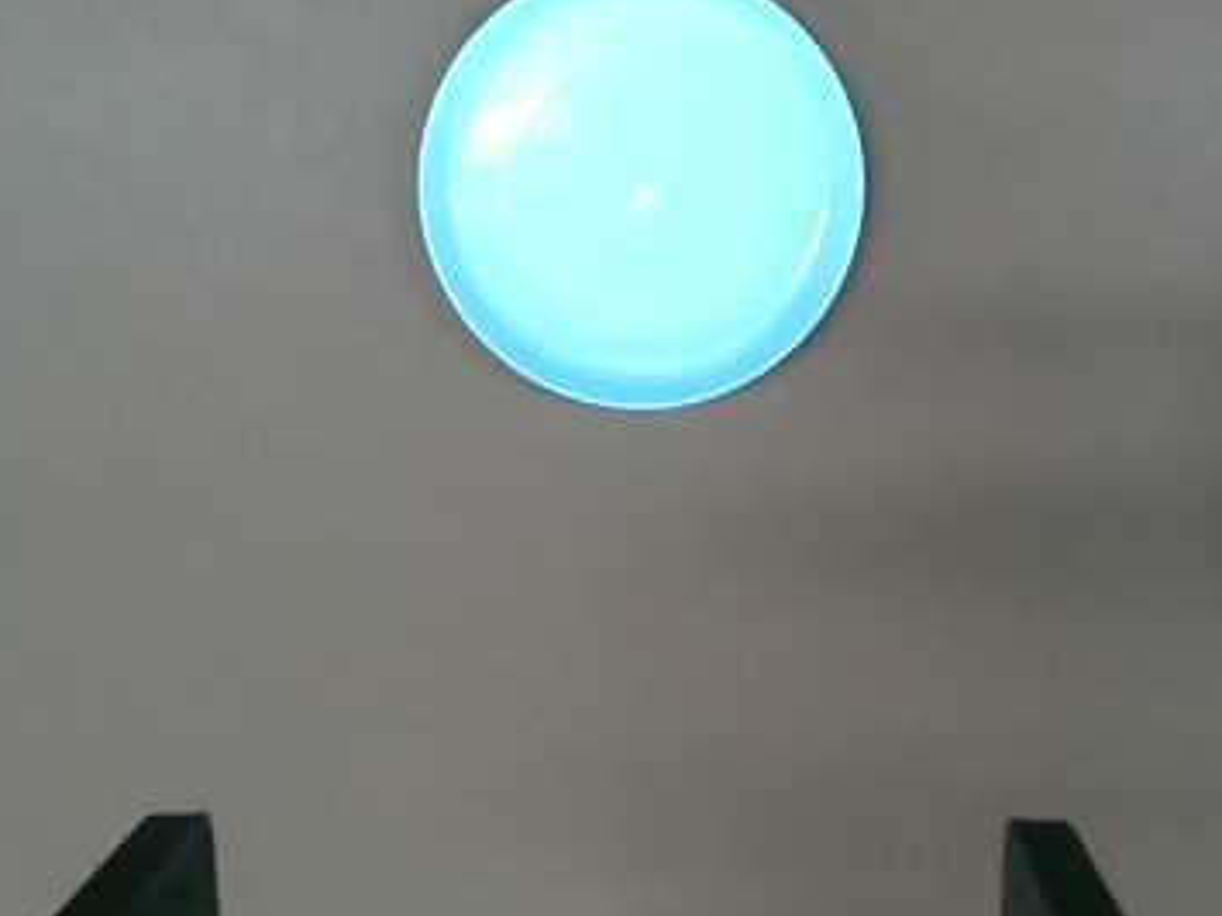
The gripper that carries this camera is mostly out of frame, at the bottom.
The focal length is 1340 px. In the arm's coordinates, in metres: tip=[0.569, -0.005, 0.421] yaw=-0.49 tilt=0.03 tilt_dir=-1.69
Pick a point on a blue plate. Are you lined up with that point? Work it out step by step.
Blue plate: pixel (638, 142)
Going straight down, the gripper lands at: (661, 422)
Offset right in the picture ≈ -0.008 m
Offset up in the picture ≈ 0.121 m
Picture right, in the arm's axes = (cos(yaw), sin(yaw)) = (cos(-0.49), sin(-0.49)) = (0.882, -0.471)
Picture up, in the arm's axes = (-sin(yaw), cos(yaw)) = (0.471, 0.882)
Move = offset right · picture right + offset up · picture up = -0.008 · (0.882, -0.471) + 0.121 · (0.471, 0.882) = (0.050, 0.110) m
New position = tip + move = (0.569, -0.005) + (0.050, 0.110) = (0.619, 0.105) m
Length of the move = √(0.050² + 0.110²) = 0.121 m
Lined up (within 0.02 m)? 0.121 ≥ 0.02, so no
